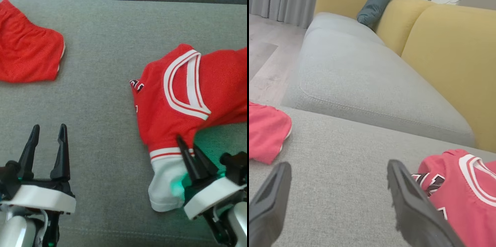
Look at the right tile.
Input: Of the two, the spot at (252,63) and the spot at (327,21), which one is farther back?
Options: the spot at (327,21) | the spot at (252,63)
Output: the spot at (327,21)
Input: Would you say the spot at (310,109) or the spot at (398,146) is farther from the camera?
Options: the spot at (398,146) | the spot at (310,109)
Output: the spot at (310,109)
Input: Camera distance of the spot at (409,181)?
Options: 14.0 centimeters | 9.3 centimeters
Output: 9.3 centimeters
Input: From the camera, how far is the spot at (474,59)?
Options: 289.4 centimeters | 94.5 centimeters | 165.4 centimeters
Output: 94.5 centimeters
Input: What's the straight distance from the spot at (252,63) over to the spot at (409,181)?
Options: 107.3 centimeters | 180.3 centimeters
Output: 180.3 centimeters
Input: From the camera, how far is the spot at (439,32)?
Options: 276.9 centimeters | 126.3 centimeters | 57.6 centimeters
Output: 126.3 centimeters
